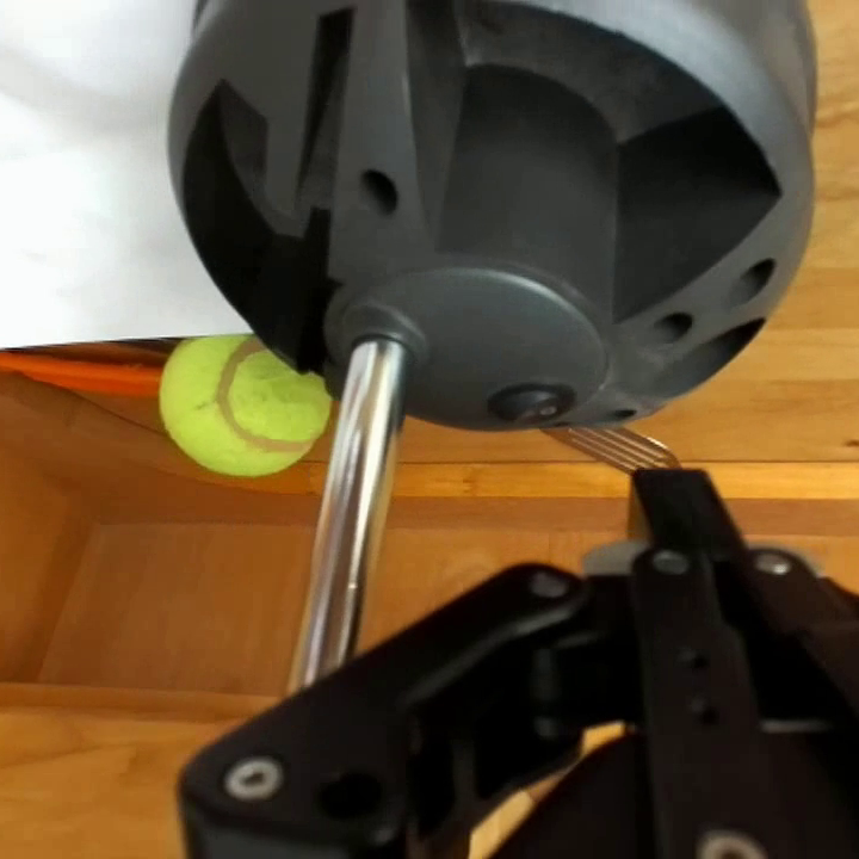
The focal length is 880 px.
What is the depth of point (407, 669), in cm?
10.2
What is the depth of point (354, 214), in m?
0.164
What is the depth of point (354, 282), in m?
0.179
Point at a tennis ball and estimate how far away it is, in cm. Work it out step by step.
Pixel: (243, 409)
Edges: (167, 363), (308, 451)
Apparent span = √((308 − 167)² + (451 − 363)²) = 166 px
True span ≈ 5.9 cm
Depth = focal length × true span ÷ apparent span = 880 × 5.9 ÷ 166 = 31.3 cm
